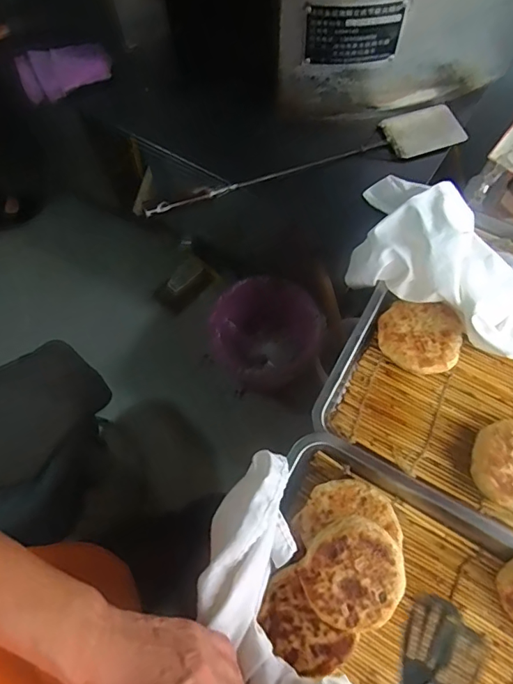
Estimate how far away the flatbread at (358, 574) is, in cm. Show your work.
Edges: (352, 515), (351, 632)
Physical span ≈ 10.9 cm
Span in the image = sqrt((352 - 351)^2 + (632 - 515)^2) = 117 px
Focal length ≈ 480 px
Distance = focal length * physical span / span in the image = 480 * 10.9 / 117 = 44.7 cm
